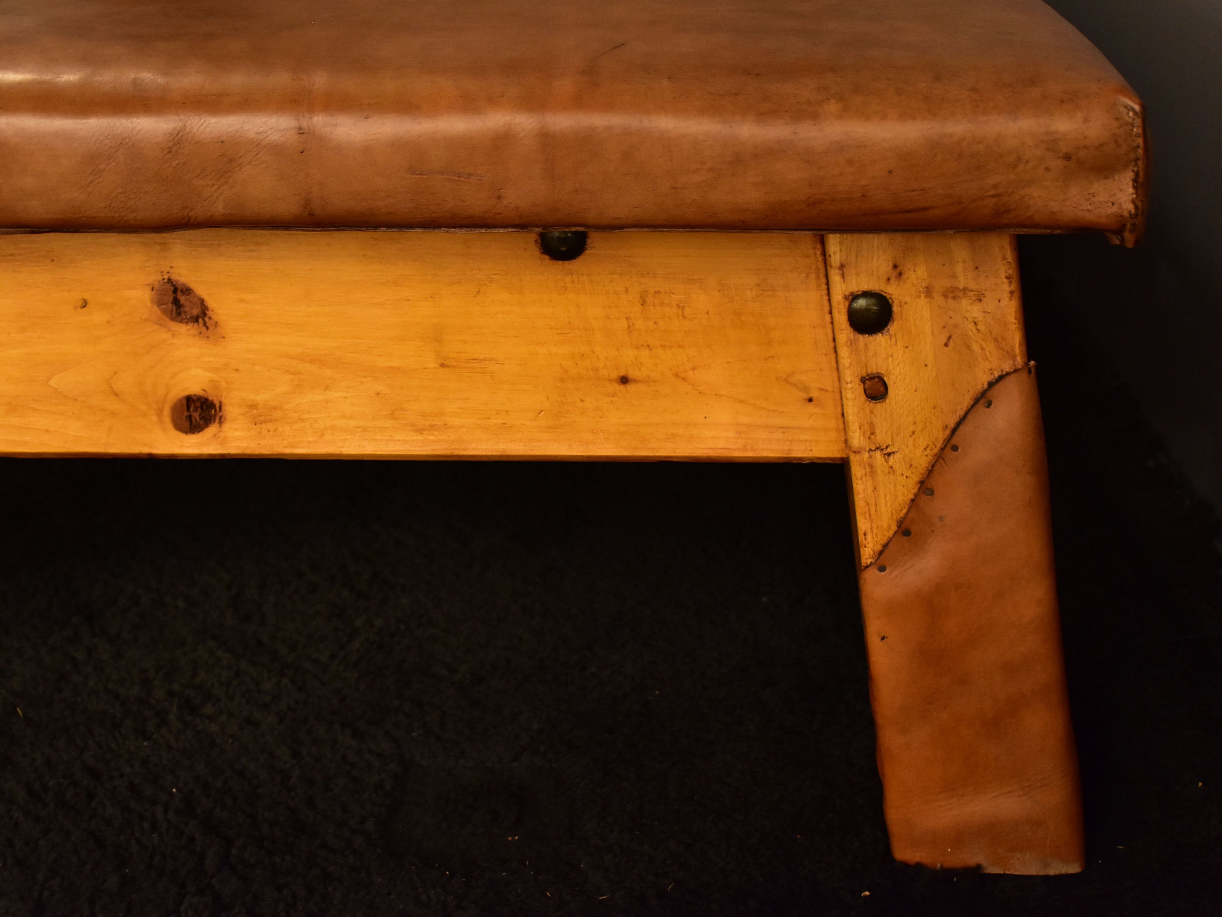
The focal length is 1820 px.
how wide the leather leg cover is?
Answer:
9.0 centimeters.
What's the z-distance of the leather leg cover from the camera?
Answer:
88.6 centimeters.
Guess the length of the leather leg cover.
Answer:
22.5 centimeters.
